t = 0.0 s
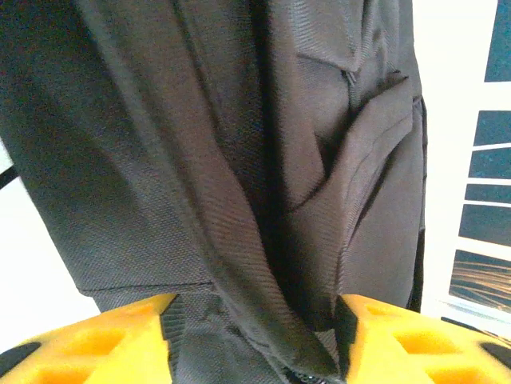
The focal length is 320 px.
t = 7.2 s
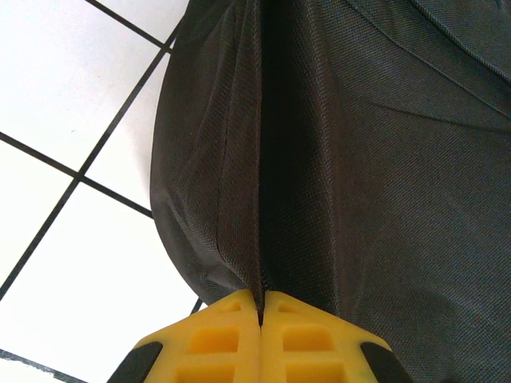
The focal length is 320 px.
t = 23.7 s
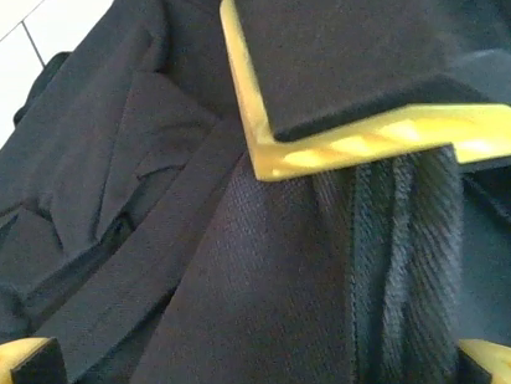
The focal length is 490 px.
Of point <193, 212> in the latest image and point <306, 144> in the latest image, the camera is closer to point <306, 144> in the latest image.
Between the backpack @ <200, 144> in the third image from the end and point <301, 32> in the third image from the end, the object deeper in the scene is point <301, 32> in the third image from the end.
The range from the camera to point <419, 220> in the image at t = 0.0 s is 28.1 cm.
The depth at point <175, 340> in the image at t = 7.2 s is 6.6 cm.
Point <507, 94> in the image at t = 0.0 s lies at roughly 43.2 cm from the camera.
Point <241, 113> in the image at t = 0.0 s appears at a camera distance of 8.7 cm.
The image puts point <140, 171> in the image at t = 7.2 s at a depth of 19.6 cm.
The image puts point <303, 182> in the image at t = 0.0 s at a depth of 9.2 cm.
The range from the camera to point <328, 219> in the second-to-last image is 9.6 cm.
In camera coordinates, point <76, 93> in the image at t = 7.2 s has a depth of 19.1 cm.
